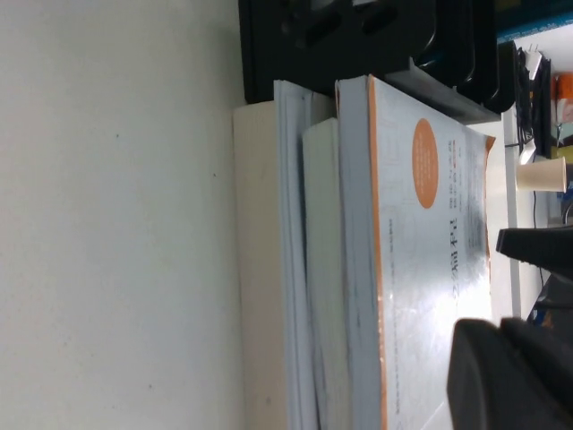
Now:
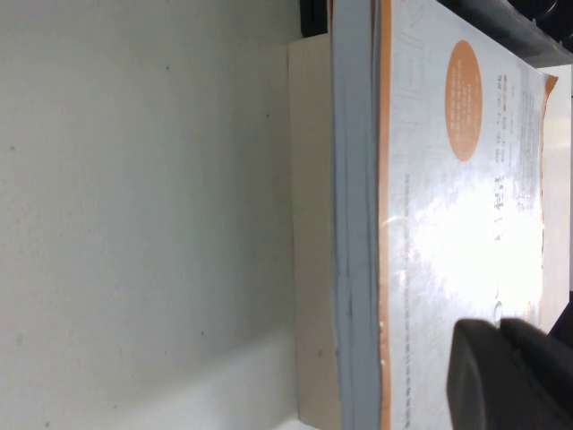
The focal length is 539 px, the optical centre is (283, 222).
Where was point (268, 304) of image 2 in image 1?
[214, 354]
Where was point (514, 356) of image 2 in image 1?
on the gripper
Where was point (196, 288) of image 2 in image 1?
[144, 341]
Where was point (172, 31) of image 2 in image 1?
[123, 100]
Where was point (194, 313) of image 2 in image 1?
[142, 365]
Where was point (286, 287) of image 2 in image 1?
[232, 337]
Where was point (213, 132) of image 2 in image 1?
[162, 191]
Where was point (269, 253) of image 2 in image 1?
[216, 304]
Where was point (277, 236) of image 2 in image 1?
[224, 287]
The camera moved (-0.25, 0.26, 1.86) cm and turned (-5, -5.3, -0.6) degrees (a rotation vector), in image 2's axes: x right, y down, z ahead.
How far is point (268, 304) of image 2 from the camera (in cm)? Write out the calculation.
Match in image 1: (214, 354)
Lens distortion: small
With the camera's turn undone = (214, 354) rotated by (5, 5.3, 0.6) degrees = (264, 304)
Disparity in x = 264 - 268 = -4 px, too small to triangulate
Depth ≈ 27.7 cm
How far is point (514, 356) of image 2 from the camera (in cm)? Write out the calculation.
Match in image 1: it moves with the camera, so can't triangulate
Depth ≈ 9.3 cm
